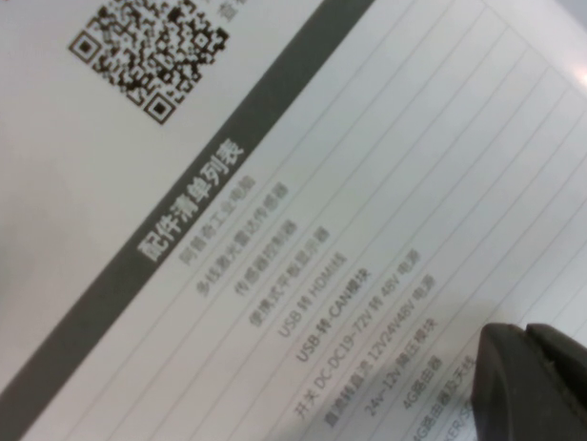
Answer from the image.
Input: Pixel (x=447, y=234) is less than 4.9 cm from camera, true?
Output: Nope
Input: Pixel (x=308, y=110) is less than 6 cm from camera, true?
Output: Nope
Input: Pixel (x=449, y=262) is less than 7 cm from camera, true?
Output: Nope
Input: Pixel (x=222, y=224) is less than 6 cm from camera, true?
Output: Nope
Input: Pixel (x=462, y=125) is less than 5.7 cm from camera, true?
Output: Nope
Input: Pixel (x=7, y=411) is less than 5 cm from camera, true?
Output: Nope
